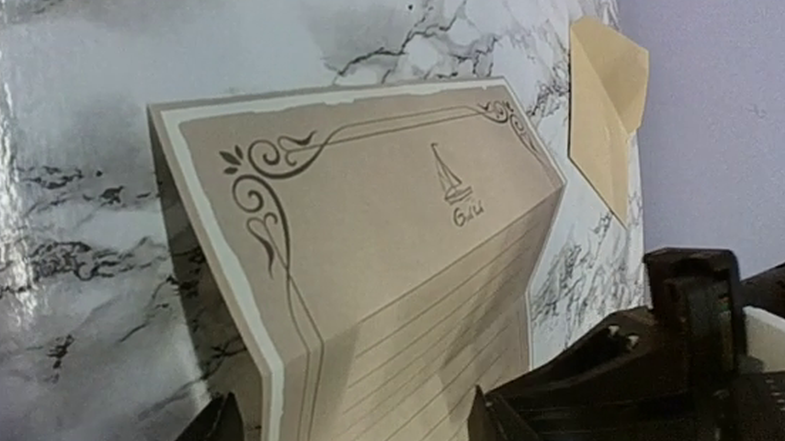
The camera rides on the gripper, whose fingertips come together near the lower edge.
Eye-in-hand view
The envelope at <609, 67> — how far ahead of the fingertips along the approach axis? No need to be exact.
roughly 330 millimeters
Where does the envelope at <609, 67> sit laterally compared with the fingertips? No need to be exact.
right by 232 millimeters
